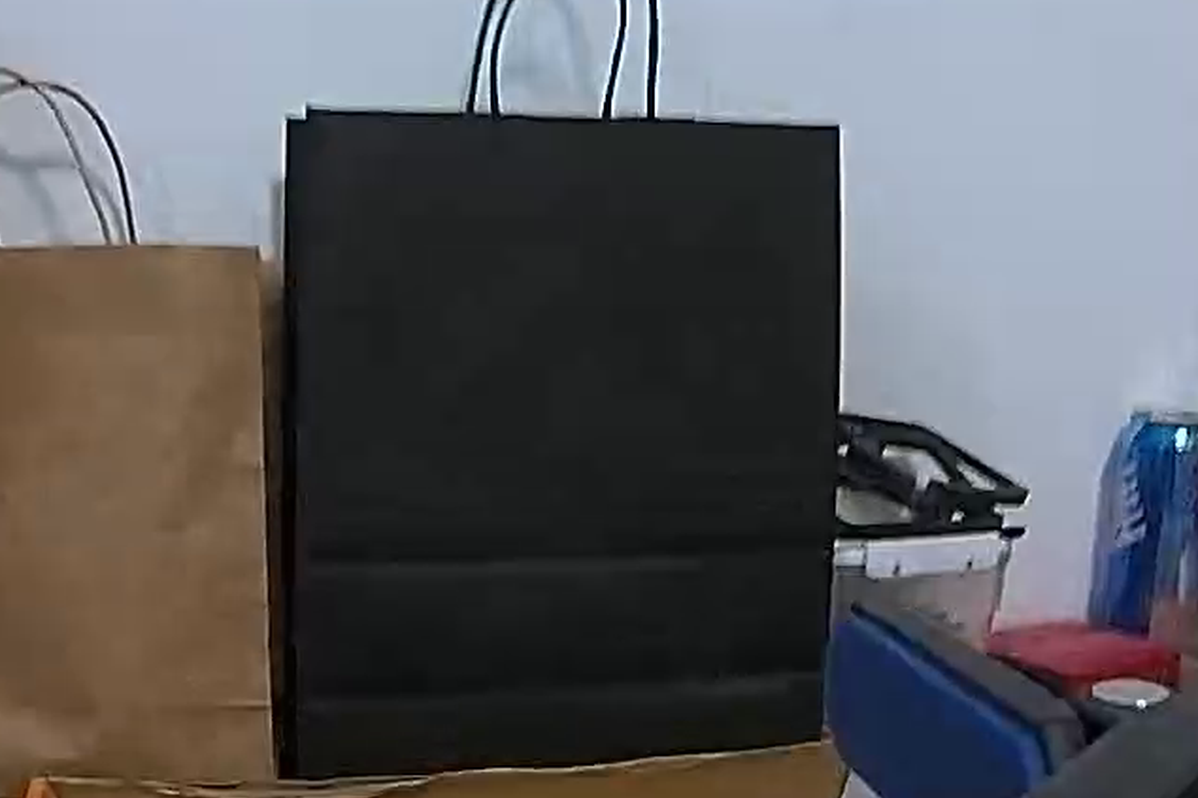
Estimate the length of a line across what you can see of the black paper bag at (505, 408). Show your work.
Actual size ≈ 26.6 cm
Edge pixels: (268, 417), (837, 396)
Size in pixels = √((837 - 268)² + (417 - 396)²) = 569 px
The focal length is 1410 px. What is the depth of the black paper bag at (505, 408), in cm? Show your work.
Depth = focal length · actual size / size in pixels = 1410 · 26.6 / 569 = 65.9 cm
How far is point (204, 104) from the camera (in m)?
0.713
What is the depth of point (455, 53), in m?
0.727
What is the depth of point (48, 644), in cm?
63.6
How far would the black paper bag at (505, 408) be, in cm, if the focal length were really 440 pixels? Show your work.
Depth = focal length · actual size / size in pixels = 440 · 26.6 / 569 = 20.6 cm
